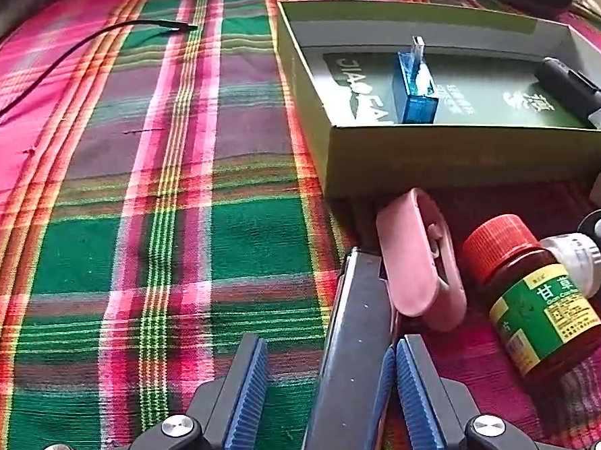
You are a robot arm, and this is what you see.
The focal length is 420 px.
Measured horizontally, which side edge of the photo is a longer distance from the black flashlight: left or right?
=> left
Listing them right to left as the camera sees them, which should I name first, the black flat bar or the black flashlight?
=> the black flashlight
Say someone nudges the pink clip straight away from the middle of the picture. Would it slide right or left?
=> right
Cropping away the half of the image without the pink clip, which half would be kept, left or right?
=> right
If a marble started at the red cap at (501, 244) and rolled straight toward the left edge of the photo, would it cross the photo's centre line?
=> yes
If a loop walks image rows from top to bottom, which of the black flashlight or the red cap at (501, 244) does it hit last?
=> the red cap
